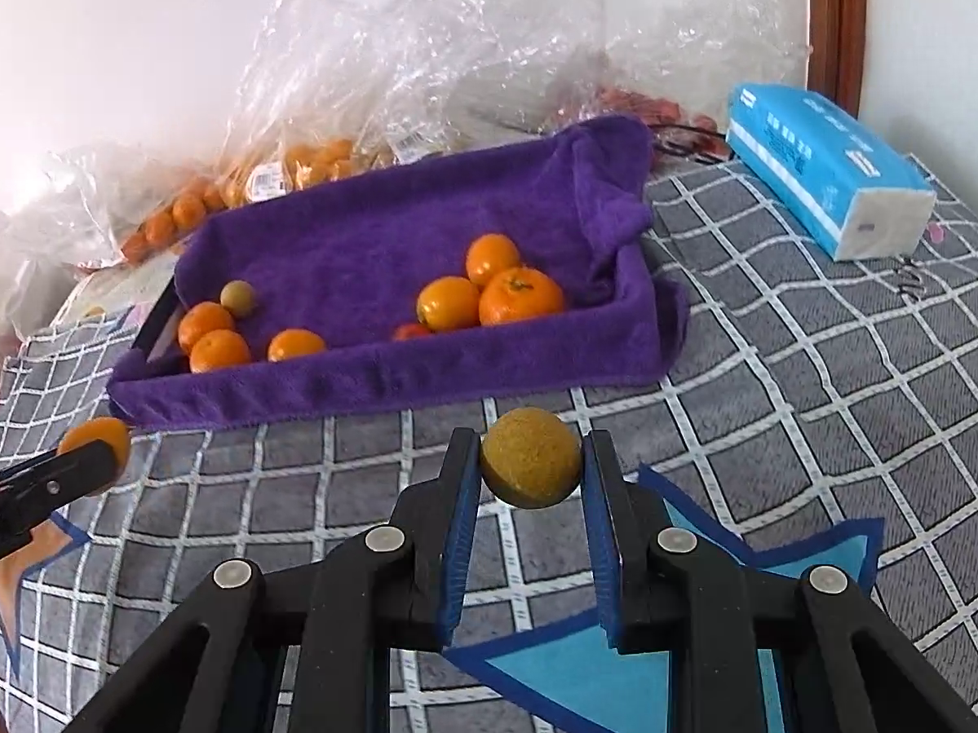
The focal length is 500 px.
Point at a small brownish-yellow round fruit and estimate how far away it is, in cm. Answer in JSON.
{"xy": [530, 457], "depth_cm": 10.8}
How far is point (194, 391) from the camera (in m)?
0.229
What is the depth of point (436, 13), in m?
0.340
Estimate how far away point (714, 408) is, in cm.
20.7
